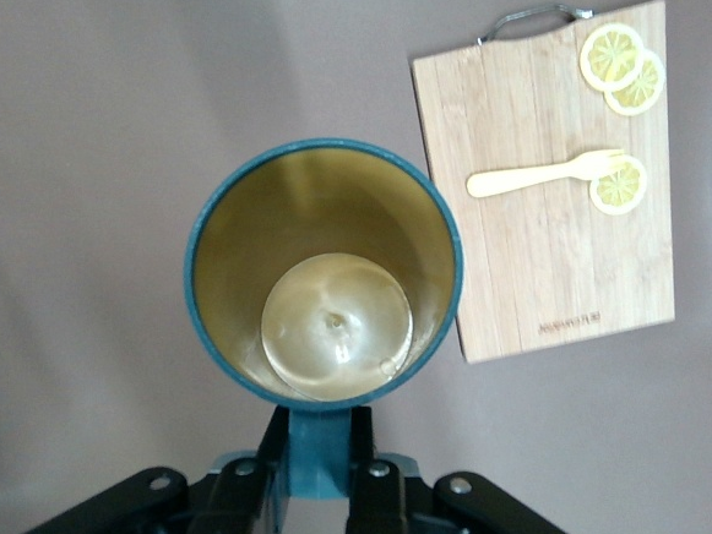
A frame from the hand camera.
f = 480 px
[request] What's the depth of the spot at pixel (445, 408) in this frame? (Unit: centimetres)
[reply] 57.5
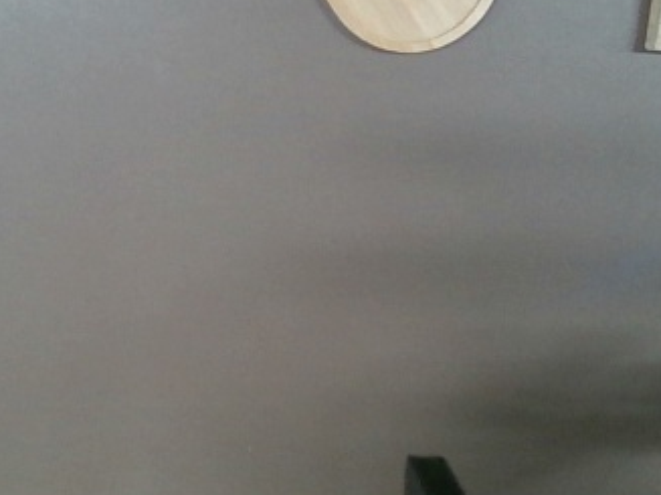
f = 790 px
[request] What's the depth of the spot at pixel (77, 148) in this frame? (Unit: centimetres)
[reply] 59.9
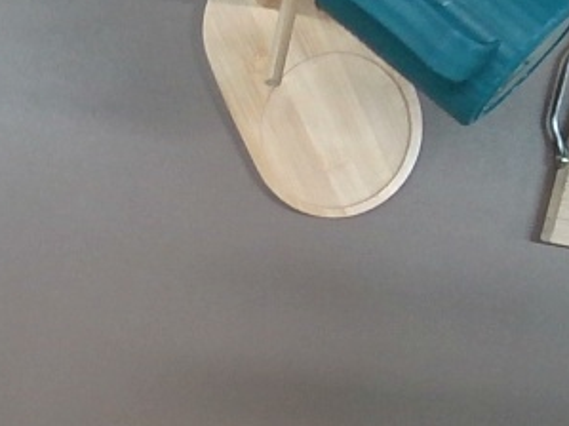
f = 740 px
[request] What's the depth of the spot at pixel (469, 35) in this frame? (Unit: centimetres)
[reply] 33.7
